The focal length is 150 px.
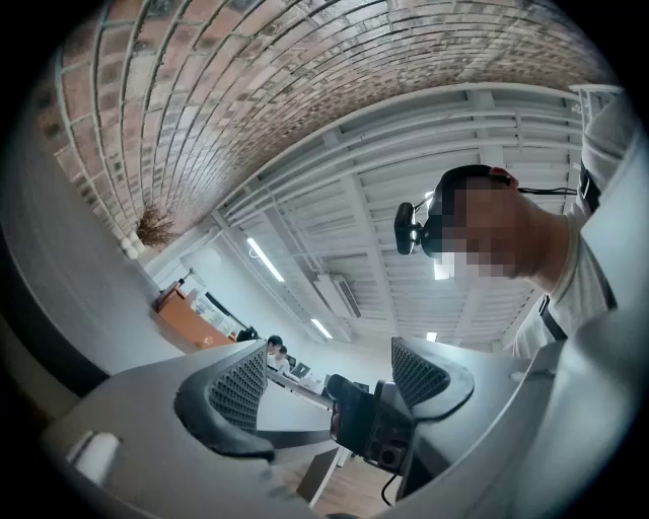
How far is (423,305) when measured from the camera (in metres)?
2.62

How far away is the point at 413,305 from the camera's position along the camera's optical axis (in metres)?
2.72

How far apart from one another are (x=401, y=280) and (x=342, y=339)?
298.2 centimetres

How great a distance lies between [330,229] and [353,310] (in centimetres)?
187.6

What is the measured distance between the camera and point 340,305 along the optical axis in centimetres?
333.2

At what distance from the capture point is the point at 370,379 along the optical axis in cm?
320.6

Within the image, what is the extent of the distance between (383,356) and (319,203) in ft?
13.48

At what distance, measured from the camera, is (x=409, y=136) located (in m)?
0.97

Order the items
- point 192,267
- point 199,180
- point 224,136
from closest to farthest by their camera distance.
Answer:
point 224,136, point 192,267, point 199,180

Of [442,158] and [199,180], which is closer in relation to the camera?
[199,180]

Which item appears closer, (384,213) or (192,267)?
(192,267)

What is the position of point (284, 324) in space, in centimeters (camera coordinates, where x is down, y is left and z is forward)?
(201.5, 130.6, 446.1)

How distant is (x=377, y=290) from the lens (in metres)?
2.85

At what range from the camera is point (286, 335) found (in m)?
4.41

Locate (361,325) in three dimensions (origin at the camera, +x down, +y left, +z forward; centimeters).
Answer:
(181.6, -96.7, 397.6)

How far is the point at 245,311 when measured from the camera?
3761mm

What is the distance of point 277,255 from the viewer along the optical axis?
11.119 ft

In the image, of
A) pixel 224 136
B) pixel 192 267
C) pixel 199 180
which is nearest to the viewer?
pixel 224 136

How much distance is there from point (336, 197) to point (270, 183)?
35.25 inches

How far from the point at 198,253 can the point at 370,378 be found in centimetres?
437.0

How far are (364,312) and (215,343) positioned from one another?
3634 mm

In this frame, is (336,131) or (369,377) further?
(369,377)

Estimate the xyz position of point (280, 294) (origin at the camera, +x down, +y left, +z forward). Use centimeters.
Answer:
(91.9, 123.4, 395.1)
